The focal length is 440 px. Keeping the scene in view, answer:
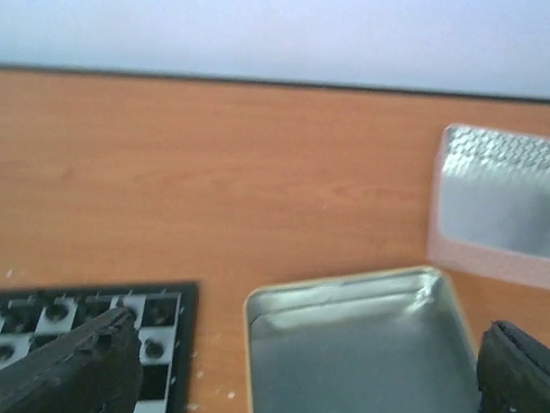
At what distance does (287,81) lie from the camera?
0.69 m

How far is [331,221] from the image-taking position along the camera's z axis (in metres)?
0.50

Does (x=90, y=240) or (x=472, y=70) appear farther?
(x=472, y=70)

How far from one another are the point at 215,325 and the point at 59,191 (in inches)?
10.54

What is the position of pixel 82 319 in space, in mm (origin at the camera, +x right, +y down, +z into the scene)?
(-176, 103, 421)

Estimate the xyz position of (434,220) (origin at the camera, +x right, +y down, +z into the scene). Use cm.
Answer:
(16.5, 1.4, 44.5)

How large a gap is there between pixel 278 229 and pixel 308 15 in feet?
1.02

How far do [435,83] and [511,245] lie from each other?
0.977 ft

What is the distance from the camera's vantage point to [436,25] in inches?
22.70

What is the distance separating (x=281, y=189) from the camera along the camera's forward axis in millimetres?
530

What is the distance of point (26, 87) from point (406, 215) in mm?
590

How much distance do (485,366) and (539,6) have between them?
0.61m

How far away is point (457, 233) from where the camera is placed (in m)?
0.48

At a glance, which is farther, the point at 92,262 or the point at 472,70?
the point at 472,70

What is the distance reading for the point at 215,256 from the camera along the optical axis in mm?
477

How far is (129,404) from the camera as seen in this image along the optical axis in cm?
9.9

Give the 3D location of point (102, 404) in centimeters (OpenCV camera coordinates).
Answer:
(-3.2, 3.7, 8.6)

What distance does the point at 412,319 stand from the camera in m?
0.42

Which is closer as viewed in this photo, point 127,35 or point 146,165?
point 146,165

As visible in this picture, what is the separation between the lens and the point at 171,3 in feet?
2.03

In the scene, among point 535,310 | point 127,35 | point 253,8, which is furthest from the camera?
point 127,35

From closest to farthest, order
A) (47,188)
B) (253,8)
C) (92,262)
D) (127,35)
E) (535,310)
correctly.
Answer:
1. (535,310)
2. (92,262)
3. (47,188)
4. (253,8)
5. (127,35)

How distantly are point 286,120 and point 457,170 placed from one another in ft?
0.77
